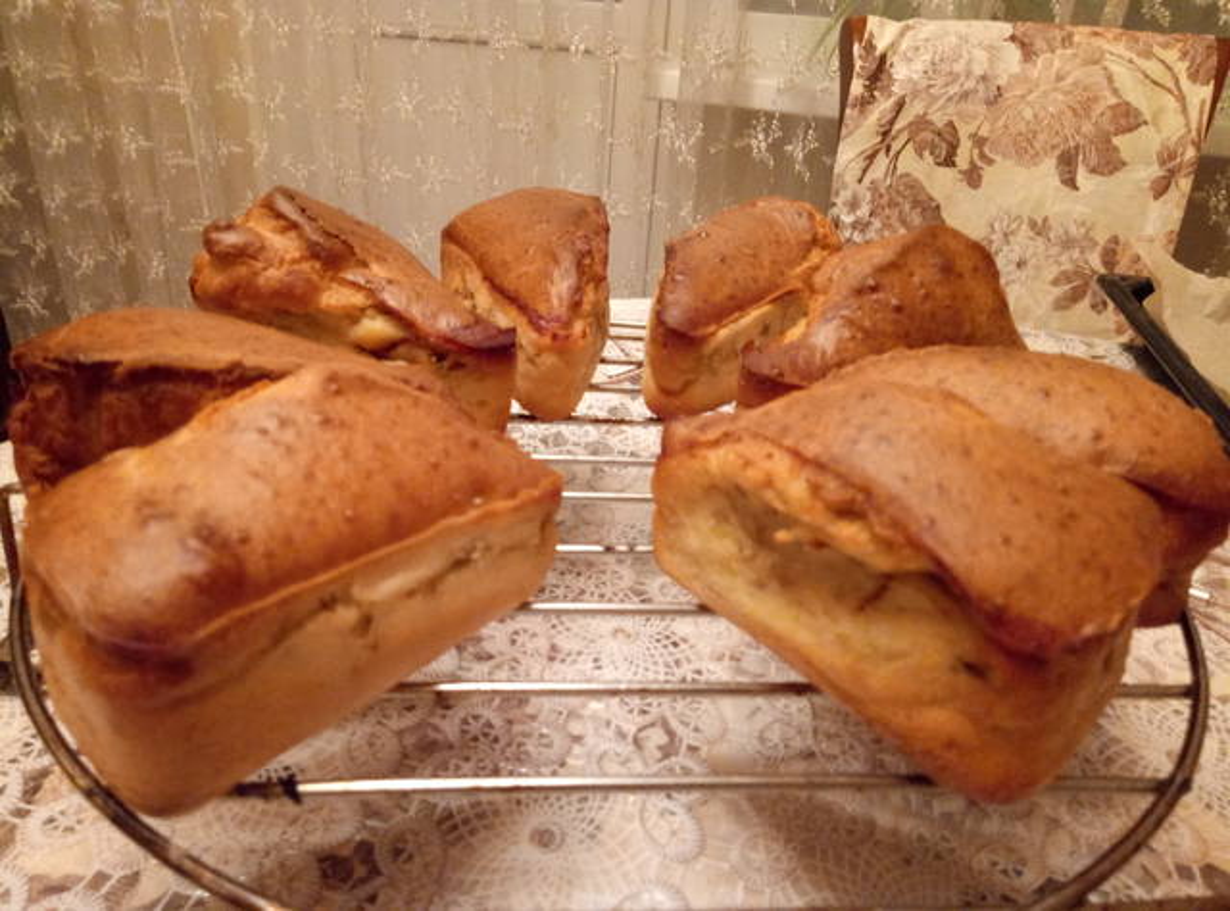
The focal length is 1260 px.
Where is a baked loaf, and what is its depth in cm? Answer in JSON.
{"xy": [270, 573], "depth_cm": 20.7}
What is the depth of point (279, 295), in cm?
30.1
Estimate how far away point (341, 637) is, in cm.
22.3
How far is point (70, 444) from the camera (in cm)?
25.3
